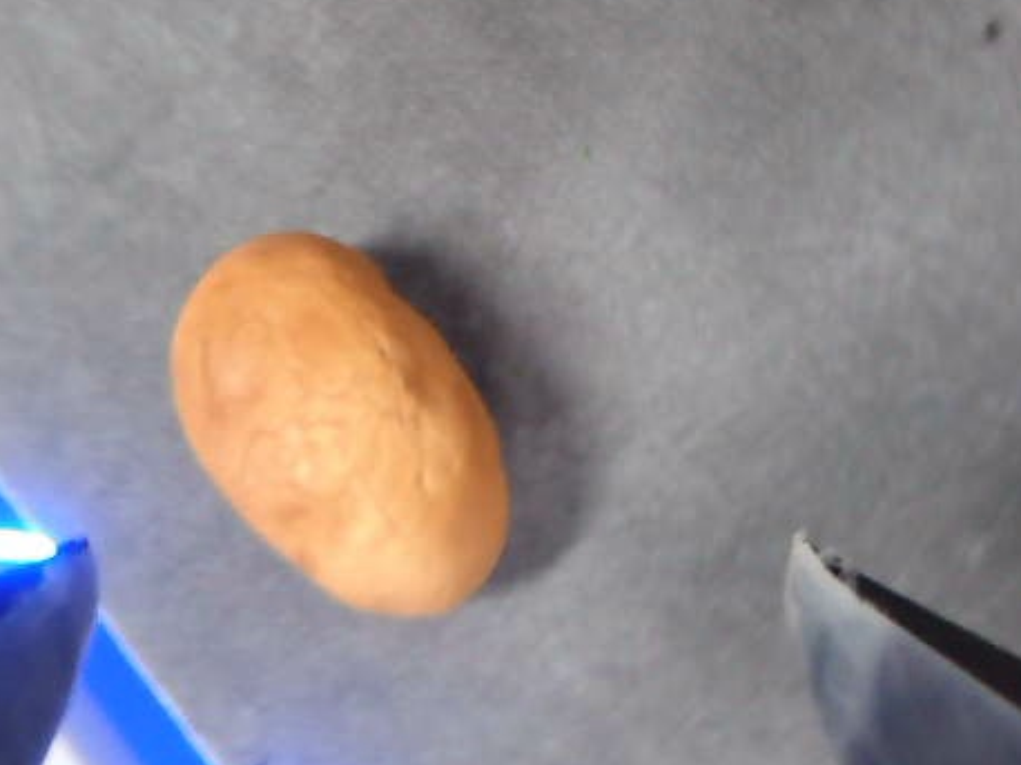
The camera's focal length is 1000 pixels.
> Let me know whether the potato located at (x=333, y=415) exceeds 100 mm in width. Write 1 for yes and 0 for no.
0
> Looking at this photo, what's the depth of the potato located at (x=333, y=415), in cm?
20.4 cm
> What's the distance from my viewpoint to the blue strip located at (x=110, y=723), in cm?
8.3 cm
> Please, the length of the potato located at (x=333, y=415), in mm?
91 mm
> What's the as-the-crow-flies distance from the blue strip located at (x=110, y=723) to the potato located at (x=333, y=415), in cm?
12.3 cm
